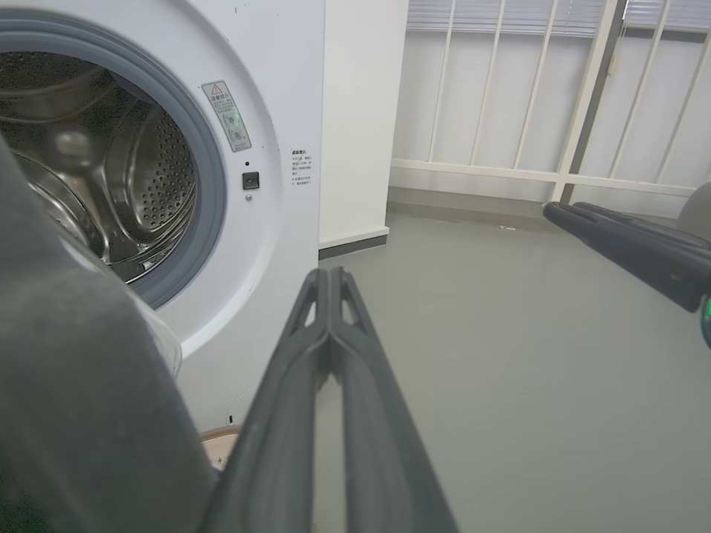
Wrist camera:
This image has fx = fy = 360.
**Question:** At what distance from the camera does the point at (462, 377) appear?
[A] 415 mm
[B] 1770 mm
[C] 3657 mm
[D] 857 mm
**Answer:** D

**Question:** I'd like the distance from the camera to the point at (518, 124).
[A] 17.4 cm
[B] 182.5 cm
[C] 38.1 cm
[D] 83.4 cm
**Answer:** B

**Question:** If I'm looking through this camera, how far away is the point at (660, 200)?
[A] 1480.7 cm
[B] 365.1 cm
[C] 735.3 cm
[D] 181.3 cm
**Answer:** D

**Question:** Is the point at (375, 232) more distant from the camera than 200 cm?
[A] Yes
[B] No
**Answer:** B

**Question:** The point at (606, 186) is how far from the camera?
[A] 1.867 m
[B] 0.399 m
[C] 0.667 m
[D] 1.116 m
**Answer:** A

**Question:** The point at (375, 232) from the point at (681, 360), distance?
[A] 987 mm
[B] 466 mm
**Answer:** A

